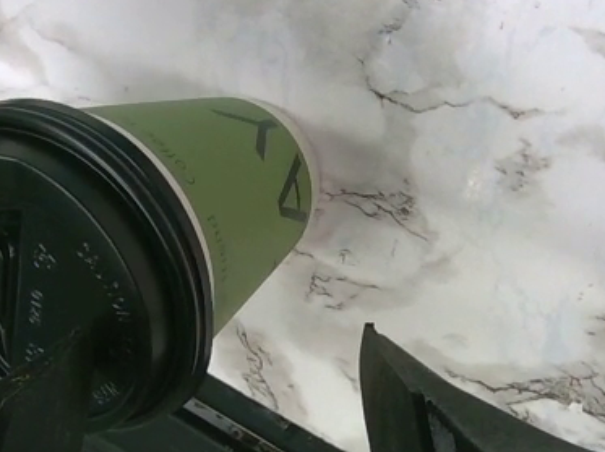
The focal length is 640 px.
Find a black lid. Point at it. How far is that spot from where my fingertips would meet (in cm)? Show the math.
Where the fingertips would meet: at (224, 350), depth ≈ 14.9 cm
Black lid: at (42, 229), depth ≈ 14.2 cm
Forward = object depth − fingertip depth = 14.2 − 14.9 = -0.7 cm
Right of the fingertips ≈ -4.0 cm
Down from the fingertips ≈ -2.8 cm
Straight-line distance = √(forward² + right² + down²) = √((-0.7)² + (-4.0)² + (-2.8)²) = 4.9 cm
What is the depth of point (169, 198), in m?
0.141
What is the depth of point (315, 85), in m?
0.227
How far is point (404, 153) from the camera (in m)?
0.220
